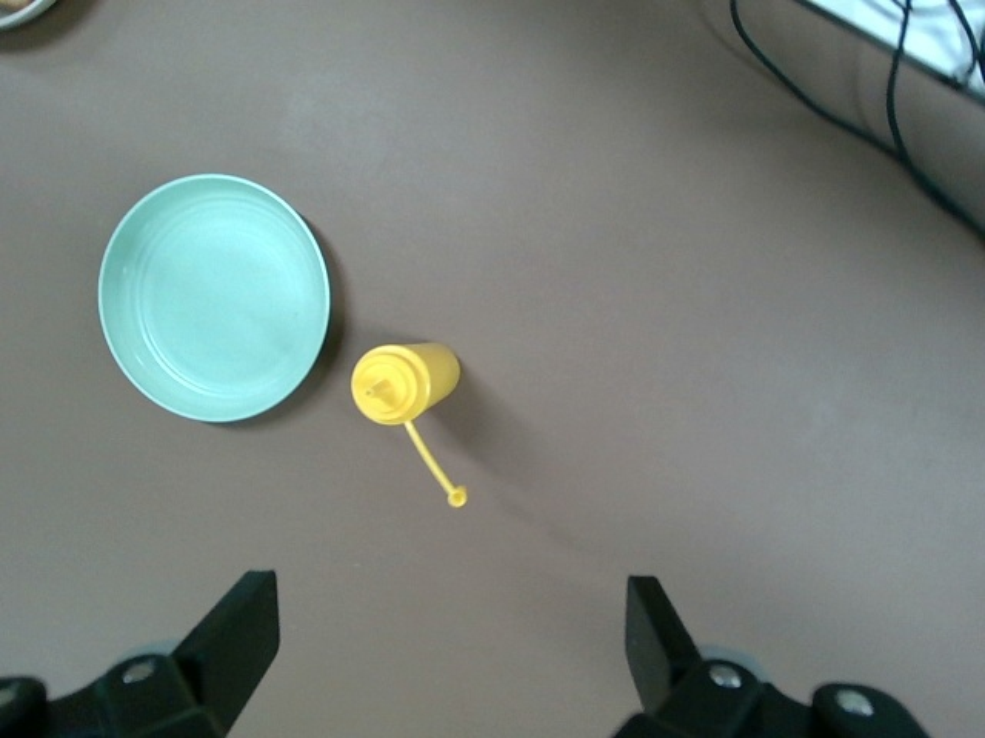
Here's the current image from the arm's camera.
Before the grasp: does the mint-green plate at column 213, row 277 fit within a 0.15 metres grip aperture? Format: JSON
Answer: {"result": false}
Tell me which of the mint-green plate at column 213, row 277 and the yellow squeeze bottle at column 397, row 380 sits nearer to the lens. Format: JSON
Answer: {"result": "yellow squeeze bottle"}
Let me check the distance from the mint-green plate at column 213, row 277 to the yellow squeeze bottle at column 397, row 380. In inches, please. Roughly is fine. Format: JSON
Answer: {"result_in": 10}
